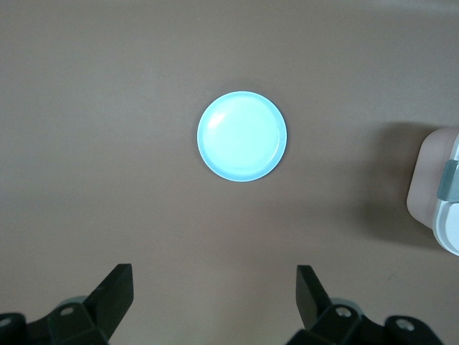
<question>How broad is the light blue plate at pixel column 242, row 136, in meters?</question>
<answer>Best guess: 0.188 m.</answer>
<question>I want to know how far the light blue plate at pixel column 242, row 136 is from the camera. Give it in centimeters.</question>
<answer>The light blue plate at pixel column 242, row 136 sits about 58.6 cm away.</answer>
